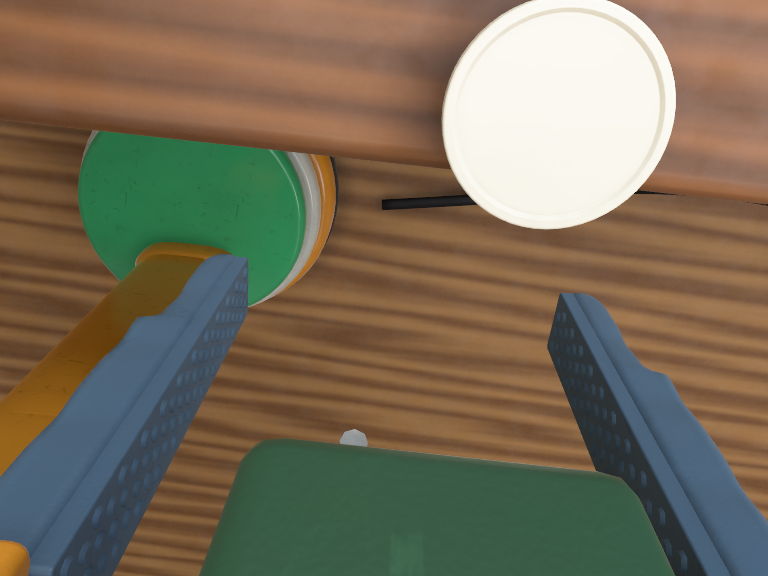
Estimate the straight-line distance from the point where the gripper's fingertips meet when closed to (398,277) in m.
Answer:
1.055

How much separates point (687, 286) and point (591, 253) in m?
0.201

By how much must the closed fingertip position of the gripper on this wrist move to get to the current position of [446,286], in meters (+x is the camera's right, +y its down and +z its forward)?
(0.116, -0.007, 1.059)

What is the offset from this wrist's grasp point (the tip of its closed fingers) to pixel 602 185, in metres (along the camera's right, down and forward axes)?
(0.103, -0.054, 0.144)

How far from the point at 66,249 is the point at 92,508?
1.282 metres

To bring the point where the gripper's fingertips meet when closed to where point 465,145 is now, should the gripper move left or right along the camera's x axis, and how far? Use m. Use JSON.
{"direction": "right", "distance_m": 0.035}

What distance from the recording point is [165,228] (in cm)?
98.3

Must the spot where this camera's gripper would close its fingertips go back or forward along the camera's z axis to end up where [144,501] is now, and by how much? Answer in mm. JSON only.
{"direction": "back", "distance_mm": 67}

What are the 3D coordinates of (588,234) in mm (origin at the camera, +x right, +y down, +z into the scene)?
(378, -99, 1171)

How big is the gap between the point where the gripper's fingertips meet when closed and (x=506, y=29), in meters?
0.172

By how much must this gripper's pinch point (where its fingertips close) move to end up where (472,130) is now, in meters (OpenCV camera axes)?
(0.038, -0.079, 0.135)

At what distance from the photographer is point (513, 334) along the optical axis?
4.156 ft

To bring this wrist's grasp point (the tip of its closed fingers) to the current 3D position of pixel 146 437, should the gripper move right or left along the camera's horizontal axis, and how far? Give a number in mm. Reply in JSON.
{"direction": "left", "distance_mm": 42}

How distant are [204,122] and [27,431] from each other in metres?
0.381

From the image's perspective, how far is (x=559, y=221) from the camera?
319mm

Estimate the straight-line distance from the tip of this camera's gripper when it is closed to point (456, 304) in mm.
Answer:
1084

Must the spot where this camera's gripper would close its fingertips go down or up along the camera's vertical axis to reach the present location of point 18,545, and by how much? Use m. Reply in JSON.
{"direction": "down", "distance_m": 0.026}

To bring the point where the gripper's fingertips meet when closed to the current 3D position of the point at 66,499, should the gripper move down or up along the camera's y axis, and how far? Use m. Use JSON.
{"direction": "down", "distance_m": 0.024}

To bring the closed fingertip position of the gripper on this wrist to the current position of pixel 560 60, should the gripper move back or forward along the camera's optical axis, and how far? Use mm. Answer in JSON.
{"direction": "forward", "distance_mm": 120}

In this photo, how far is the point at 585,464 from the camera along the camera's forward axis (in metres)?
1.399
